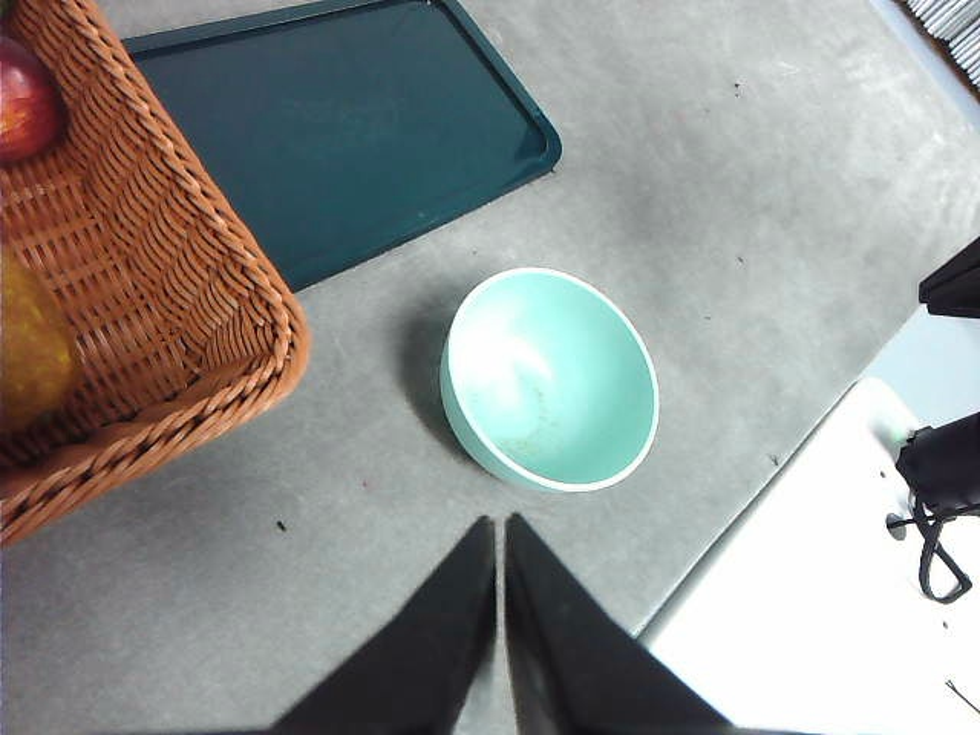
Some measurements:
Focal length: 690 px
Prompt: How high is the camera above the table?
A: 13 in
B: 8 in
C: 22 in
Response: A

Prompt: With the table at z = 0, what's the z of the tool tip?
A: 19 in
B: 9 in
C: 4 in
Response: B

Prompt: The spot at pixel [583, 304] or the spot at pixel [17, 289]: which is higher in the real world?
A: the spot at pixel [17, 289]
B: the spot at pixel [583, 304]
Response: A

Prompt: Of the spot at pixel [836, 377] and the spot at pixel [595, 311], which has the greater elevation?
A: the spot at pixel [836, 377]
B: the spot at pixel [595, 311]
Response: B

